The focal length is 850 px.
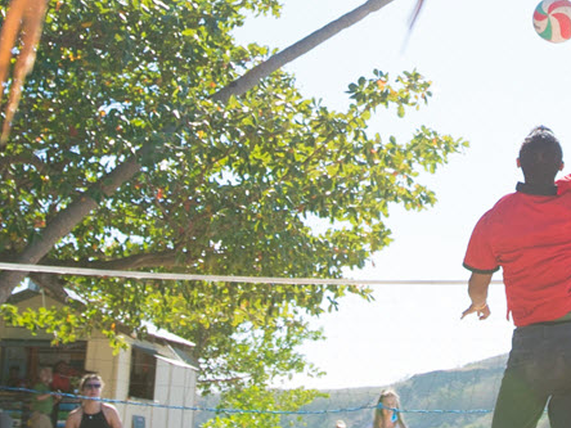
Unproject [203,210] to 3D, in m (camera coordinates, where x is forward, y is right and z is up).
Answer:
(9.94, -0.90, 0.02)

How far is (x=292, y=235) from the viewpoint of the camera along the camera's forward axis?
9.89 metres

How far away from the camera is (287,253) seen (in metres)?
9.86

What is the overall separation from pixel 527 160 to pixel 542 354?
0.80 m

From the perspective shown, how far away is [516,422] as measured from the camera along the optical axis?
11.0 ft

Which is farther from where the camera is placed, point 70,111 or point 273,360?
point 273,360

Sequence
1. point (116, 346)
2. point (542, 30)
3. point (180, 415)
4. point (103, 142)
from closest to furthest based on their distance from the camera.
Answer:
point (542, 30)
point (103, 142)
point (116, 346)
point (180, 415)

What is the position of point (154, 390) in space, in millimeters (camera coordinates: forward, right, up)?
(20595, -3100, -4248)

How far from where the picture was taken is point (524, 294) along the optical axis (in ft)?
11.0

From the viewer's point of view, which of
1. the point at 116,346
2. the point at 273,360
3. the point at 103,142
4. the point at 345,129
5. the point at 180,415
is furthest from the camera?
the point at 273,360

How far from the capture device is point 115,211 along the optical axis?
448 inches

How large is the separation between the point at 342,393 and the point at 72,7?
121 feet

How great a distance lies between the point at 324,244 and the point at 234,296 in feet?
6.25

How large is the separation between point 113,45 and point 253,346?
17626mm

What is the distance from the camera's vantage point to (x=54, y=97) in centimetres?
921

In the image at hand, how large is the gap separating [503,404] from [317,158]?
24.7ft

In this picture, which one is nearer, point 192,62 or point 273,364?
point 192,62

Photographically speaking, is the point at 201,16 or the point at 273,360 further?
the point at 273,360

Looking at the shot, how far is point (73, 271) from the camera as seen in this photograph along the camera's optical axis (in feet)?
14.7

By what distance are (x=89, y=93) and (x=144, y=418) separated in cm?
1179

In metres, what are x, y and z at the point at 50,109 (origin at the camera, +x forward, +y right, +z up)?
(9.23, -2.33, 1.02)

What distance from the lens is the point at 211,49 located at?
10.1 m

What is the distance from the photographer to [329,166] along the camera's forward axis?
418 inches
